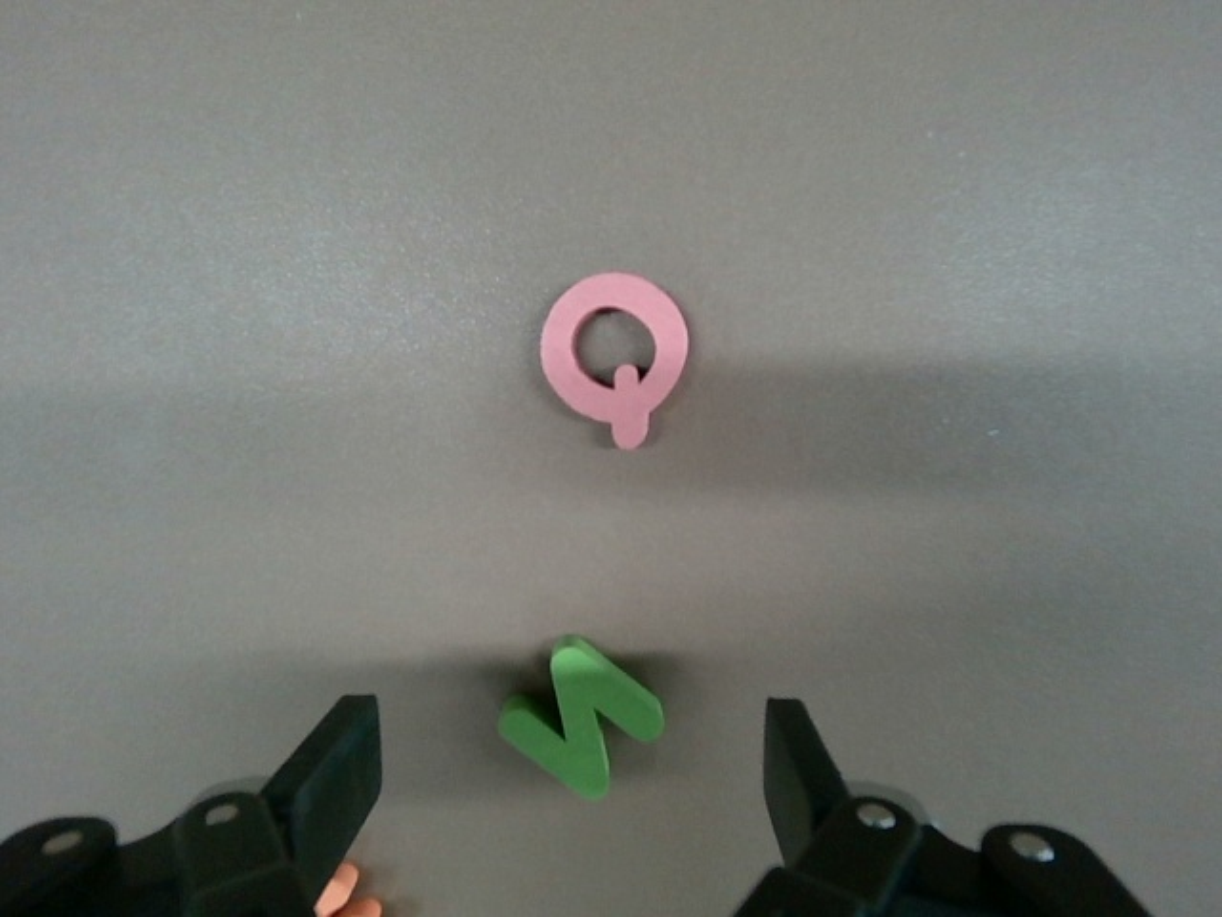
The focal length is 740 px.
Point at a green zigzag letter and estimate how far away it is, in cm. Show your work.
Position in the image: (592, 686)
Endpoints: (545, 767), (621, 671)
Size in pixels = √((621 - 545)² + (767 - 671)²) = 122 px
Real size ≈ 3.1 cm
Depth = focal length · real size / size in pixels = 740 · 3.1 / 122 = 18.8 cm
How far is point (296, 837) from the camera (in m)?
0.116
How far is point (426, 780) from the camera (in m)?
0.190
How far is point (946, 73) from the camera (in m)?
0.164
